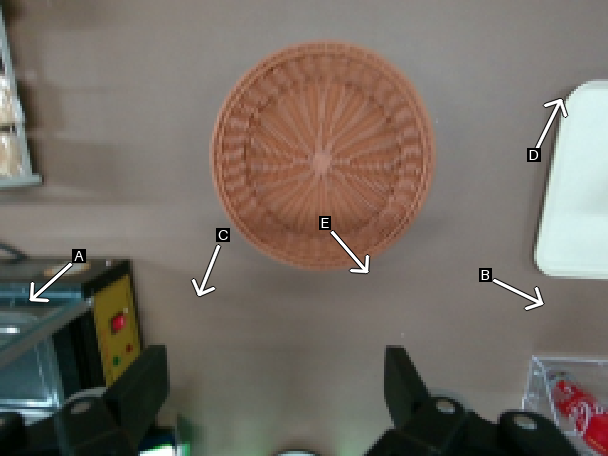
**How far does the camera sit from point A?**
50.3 centimeters

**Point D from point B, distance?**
29.3 centimeters

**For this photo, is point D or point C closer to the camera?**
point D

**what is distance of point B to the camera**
55.8 centimeters

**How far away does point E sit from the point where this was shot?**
57.0 centimeters

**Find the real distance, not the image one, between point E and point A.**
47.6 centimeters

